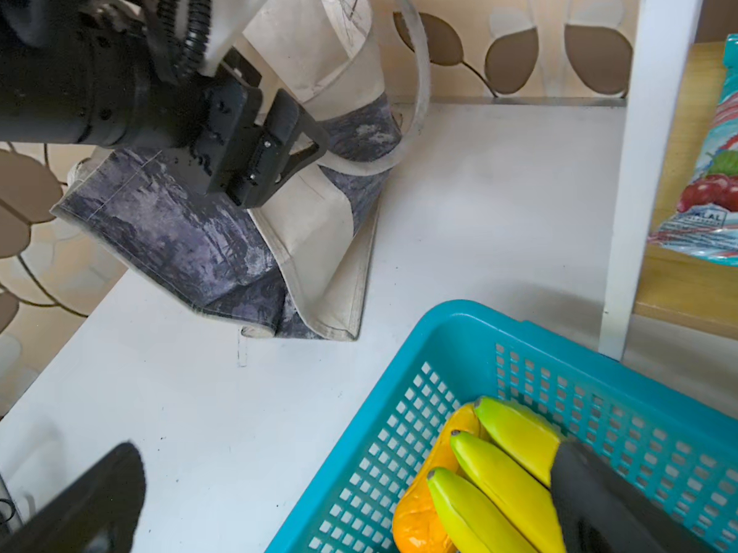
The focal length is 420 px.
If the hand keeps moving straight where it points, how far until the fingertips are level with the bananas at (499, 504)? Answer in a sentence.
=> Along the gripper's pointing direction, the bananas at (499, 504) lies ahead of the fingertips by 10 cm.
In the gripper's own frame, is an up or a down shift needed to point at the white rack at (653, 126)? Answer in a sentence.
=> To aim directly at the white rack at (653, 126), the end effector must shift, in its own frame, up.
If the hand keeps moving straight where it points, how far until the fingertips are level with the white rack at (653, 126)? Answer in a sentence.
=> Along the gripper's pointing direction, the white rack at (653, 126) lies ahead of the fingertips by 7 cm.
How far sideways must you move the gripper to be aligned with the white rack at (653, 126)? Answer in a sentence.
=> Taken left-right from the claw, the white rack at (653, 126) is located 10 cm right.
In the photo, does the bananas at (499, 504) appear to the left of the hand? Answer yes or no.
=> no
